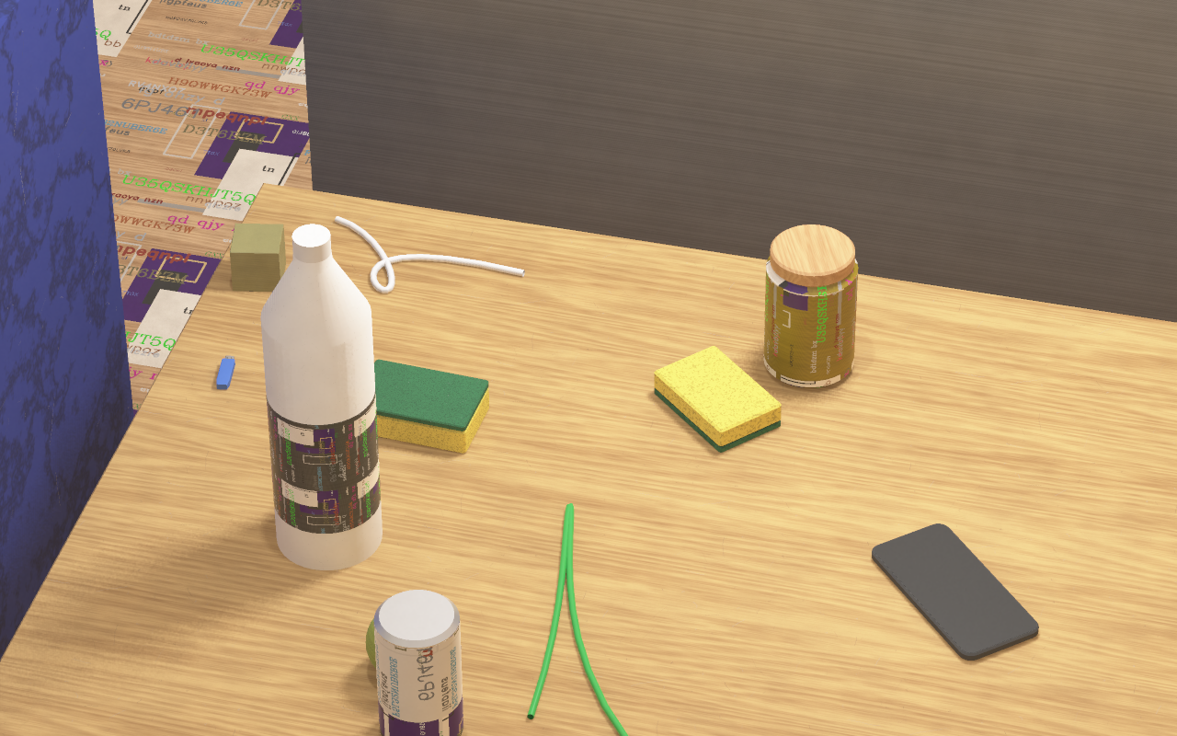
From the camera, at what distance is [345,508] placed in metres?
3.291

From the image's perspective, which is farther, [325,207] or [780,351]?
[325,207]

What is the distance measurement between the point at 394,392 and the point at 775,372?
0.333 meters

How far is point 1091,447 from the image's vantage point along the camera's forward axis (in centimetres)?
344.5

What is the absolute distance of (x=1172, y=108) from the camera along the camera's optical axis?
11.935 feet

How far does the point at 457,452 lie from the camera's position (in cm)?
344.4

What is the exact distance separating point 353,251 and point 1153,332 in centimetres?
72.2

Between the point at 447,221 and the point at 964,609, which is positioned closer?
the point at 964,609

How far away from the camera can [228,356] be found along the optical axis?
354.2 centimetres

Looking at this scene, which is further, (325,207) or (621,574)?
(325,207)

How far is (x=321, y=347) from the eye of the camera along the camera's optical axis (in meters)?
3.183

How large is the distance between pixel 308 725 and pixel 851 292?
0.628m

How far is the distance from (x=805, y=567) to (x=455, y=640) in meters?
0.363

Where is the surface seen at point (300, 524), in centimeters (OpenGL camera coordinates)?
(-23.5, -12.8, -330.3)

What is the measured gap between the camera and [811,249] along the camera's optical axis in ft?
11.337

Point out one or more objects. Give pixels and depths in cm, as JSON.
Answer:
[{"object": "sponge", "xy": [717, 398], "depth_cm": 345.9}]

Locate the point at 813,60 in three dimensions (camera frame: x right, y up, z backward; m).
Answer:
(0.206, 0.282, -3.707)

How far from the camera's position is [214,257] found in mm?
4744
